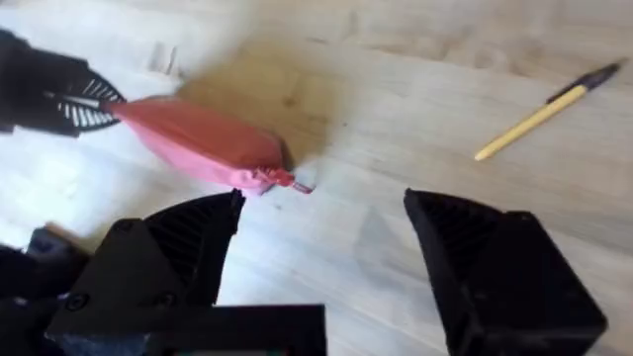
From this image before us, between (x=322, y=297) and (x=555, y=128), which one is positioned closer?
(x=555, y=128)

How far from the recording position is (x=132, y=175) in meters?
0.523

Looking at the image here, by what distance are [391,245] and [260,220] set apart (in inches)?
6.28

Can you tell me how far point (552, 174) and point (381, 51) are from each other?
21.5 centimetres

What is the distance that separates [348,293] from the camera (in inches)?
15.22

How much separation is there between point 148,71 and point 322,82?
282 millimetres

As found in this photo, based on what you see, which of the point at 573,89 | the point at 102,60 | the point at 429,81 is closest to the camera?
the point at 573,89

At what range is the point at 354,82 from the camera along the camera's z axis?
416 millimetres

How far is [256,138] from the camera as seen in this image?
15.90 inches

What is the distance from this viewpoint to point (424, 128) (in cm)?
38.0

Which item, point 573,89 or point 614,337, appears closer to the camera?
point 614,337

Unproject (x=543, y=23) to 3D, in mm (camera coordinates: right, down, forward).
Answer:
(219, -147, 355)

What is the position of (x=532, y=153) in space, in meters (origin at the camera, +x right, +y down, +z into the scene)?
(0.199, -0.018, 0.339)

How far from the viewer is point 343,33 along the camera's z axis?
0.431 meters

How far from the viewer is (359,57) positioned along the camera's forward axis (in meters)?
0.419

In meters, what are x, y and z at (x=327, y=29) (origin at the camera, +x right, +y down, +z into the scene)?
(0.008, -0.175, 0.439)

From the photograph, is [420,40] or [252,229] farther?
[252,229]

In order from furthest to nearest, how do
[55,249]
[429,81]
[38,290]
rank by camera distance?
1. [55,249]
2. [38,290]
3. [429,81]

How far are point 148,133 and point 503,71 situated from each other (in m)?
0.381

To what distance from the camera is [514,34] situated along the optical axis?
1.189 ft

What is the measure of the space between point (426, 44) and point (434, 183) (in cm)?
15.3

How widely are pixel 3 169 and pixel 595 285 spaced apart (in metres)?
0.864

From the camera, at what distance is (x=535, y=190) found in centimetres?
33.4
